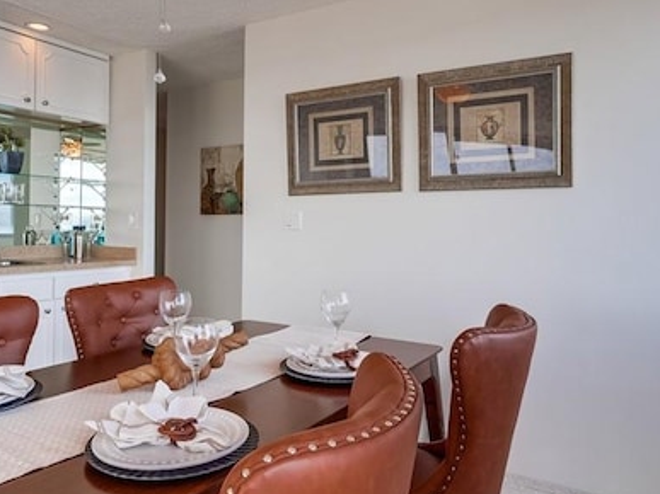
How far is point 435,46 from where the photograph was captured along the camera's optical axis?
2653mm

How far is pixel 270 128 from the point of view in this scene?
124 inches

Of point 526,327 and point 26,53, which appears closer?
point 526,327

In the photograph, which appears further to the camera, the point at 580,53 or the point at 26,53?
the point at 26,53

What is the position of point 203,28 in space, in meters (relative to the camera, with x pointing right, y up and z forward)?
(-0.81, 1.39, 3.20)

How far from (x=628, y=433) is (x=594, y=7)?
1.84 metres

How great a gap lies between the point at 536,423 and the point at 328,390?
154cm

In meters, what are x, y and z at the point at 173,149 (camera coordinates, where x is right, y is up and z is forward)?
(-1.48, 0.92, 4.73)

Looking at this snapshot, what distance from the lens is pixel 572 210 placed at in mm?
2386

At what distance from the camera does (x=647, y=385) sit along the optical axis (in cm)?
228

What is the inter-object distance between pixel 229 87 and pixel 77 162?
1.42 meters

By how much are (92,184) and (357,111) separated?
7.39 feet

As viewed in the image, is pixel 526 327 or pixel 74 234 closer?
pixel 526 327

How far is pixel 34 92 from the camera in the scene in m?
3.23

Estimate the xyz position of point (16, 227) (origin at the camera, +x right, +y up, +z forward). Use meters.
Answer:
(-2.21, 0.14, 3.47)

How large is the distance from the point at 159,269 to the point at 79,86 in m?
1.97

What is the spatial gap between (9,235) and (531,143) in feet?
10.9

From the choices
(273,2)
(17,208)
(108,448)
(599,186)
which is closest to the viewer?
(108,448)

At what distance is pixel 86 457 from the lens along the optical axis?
881 millimetres

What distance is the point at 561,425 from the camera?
243 centimetres

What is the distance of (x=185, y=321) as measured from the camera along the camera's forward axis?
60.8 inches

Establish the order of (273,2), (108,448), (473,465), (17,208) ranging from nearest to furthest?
1. (108,448)
2. (473,465)
3. (273,2)
4. (17,208)

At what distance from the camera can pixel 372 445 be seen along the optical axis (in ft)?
1.93
